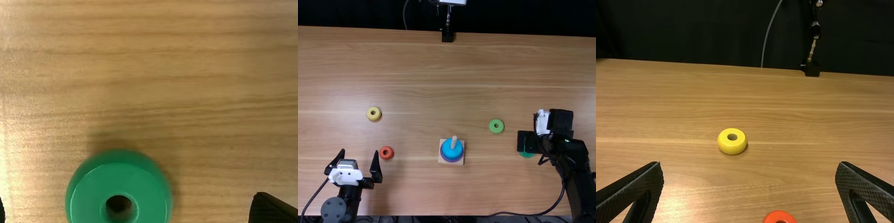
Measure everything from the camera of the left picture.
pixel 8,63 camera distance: 5.5 inches
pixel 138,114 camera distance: 5.9 inches
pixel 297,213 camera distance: 3.0 inches
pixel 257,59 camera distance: 6.1 inches
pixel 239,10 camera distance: 6.0 inches
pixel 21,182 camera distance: 5.7 inches
